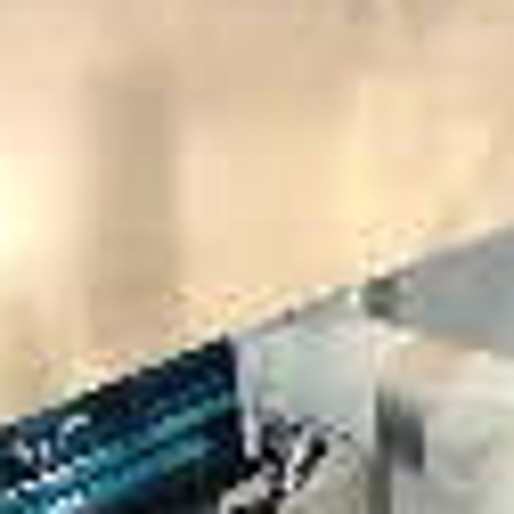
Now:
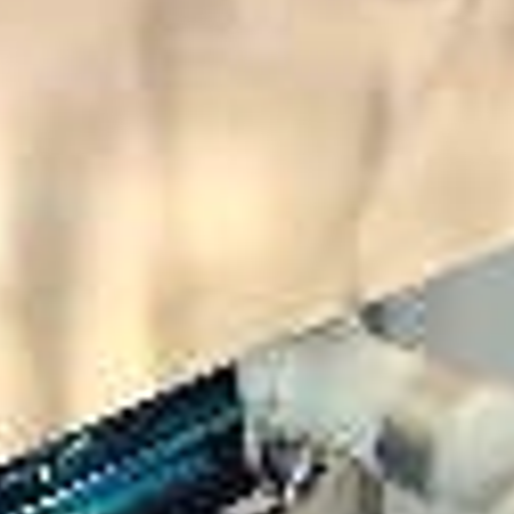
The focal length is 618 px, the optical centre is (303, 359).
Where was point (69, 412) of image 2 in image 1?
[66, 379]
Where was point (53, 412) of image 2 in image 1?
[50, 380]
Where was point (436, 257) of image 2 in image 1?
[434, 238]
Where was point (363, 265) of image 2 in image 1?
[360, 248]
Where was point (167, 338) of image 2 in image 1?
[160, 316]
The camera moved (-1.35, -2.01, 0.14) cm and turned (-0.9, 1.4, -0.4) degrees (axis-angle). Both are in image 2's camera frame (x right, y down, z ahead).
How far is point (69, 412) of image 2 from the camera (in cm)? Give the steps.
Match in image 1: (66, 379)
Lens distortion: too large to triangulate
Depth ≈ 33.4 cm
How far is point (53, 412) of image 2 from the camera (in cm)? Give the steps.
Match in image 1: (50, 380)
Lens distortion: too large to triangulate
Depth ≈ 32.6 cm
